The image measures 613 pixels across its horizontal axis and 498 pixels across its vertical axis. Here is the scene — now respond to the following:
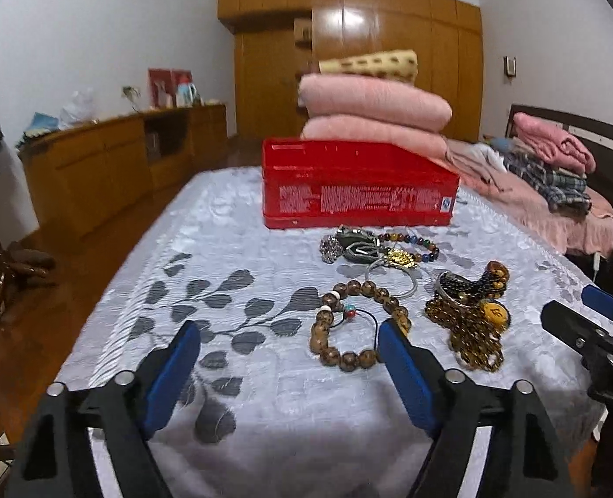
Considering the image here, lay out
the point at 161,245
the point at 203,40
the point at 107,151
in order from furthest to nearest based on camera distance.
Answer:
1. the point at 203,40
2. the point at 107,151
3. the point at 161,245

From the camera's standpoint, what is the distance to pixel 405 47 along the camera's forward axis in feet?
8.16

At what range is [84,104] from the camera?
3.278ft

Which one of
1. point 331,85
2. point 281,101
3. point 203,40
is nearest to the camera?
point 331,85

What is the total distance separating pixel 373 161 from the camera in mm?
492

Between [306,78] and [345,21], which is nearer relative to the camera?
[306,78]

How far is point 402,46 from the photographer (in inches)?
98.21

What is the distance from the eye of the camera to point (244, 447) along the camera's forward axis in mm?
98

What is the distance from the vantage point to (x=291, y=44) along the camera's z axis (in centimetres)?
304.5

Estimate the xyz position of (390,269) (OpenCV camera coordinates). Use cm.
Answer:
(7.6, 1.9, 23.4)

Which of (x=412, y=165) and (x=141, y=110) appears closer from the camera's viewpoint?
(x=412, y=165)

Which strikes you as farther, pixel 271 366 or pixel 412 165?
pixel 412 165

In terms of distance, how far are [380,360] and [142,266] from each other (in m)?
0.22

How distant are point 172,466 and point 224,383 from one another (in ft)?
0.19

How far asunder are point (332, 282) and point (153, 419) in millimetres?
174

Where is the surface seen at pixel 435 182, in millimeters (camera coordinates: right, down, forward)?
(155, -79, 289)

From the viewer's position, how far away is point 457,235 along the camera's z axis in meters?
0.30

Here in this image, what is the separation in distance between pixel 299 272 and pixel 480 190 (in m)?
0.92

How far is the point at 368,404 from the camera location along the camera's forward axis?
122mm

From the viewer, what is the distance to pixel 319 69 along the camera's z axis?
38.10 inches

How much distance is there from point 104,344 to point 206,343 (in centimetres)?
7.6

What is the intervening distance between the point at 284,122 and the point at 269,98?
43.0 cm

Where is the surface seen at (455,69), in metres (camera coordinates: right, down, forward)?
(1.952, -2.289, 2.493)
